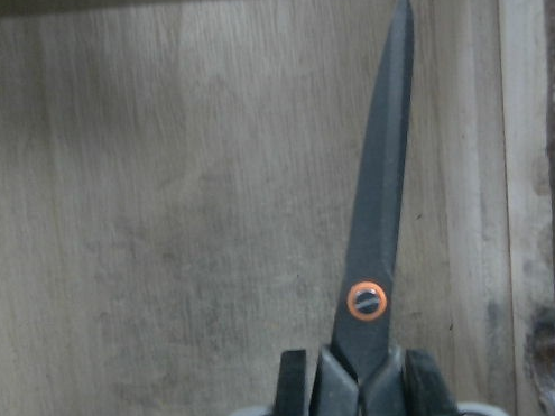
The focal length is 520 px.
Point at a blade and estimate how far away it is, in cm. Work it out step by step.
Pixel: (361, 331)
Edge pixels: (357, 378), (388, 32)
Apparent span = sqrt((388 - 357)^2 + (378 - 32)^2) = 347 px
Actual span ≈ 9.4 cm
Depth = focal length * actual span / apparent span = 520 * 9.4 / 347 = 14.1 cm
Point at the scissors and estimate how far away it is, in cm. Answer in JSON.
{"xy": [378, 389], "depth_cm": 13.9}
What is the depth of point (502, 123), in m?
0.177
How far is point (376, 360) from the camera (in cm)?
14.1
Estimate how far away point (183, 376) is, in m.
0.213
